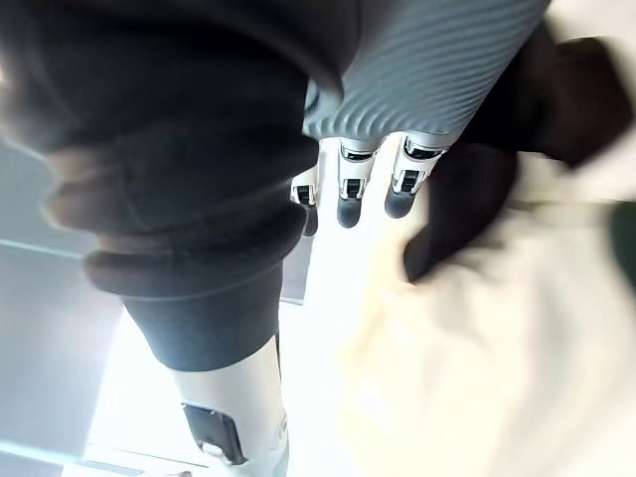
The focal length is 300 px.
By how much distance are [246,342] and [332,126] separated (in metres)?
0.071

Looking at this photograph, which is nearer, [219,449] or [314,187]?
[219,449]

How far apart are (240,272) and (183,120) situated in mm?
30

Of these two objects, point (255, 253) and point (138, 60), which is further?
point (255, 253)

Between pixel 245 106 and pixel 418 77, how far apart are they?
50 millimetres

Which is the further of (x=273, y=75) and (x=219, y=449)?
(x=219, y=449)

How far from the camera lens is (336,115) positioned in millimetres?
92

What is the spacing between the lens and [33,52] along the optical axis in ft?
0.127

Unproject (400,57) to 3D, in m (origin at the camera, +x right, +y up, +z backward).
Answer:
(0.021, 0.044, -0.069)

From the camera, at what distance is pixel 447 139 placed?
0.111 m

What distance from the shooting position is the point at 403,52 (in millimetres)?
67

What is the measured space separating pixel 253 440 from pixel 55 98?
90 mm

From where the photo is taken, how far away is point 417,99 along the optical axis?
8.4 centimetres

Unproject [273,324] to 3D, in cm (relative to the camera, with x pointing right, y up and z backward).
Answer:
(-1.0, -2.0, -7.9)

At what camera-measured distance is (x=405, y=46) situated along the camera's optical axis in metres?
0.066

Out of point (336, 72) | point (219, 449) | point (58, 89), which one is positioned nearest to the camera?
point (58, 89)

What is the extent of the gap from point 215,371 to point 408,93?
0.088 m

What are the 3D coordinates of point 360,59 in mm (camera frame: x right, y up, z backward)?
(11, 44, -69)

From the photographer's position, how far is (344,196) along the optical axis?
184 mm

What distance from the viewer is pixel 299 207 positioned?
0.231ft

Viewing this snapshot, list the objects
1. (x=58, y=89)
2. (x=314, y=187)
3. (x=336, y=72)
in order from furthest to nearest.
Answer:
(x=314, y=187) → (x=336, y=72) → (x=58, y=89)

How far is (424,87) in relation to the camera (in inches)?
3.13

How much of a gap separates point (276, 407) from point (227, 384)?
0.023 metres
